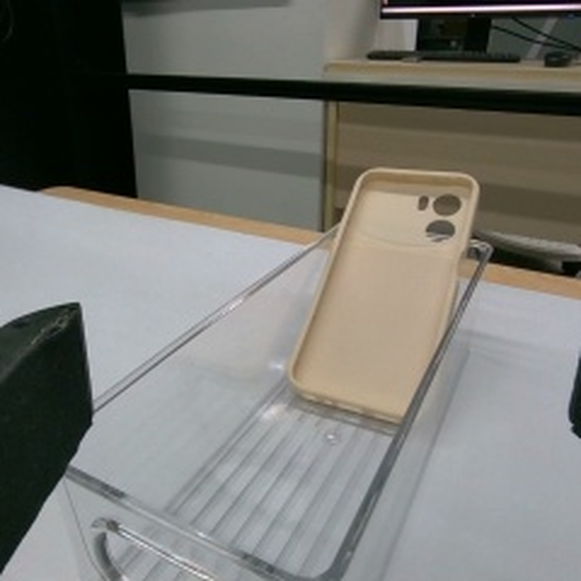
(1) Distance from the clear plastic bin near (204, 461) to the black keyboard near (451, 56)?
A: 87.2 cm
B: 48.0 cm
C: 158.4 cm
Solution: C
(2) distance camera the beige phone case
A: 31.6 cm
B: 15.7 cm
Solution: A
